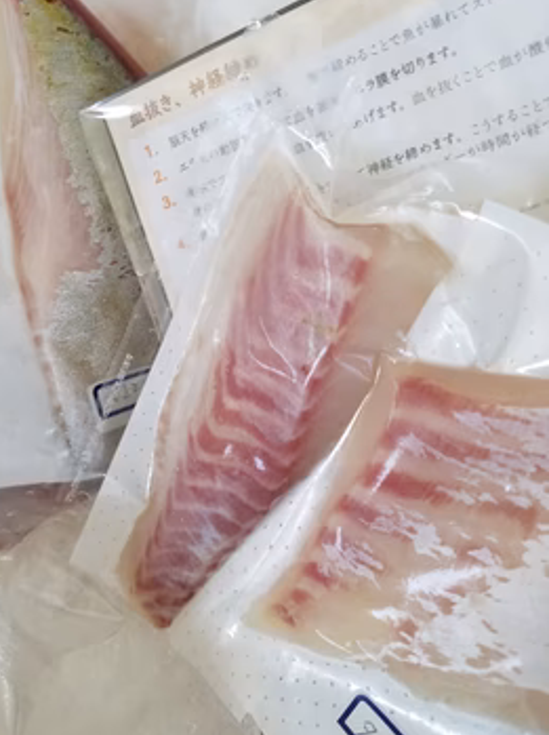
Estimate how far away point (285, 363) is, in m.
0.202
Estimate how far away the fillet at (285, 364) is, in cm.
21.7
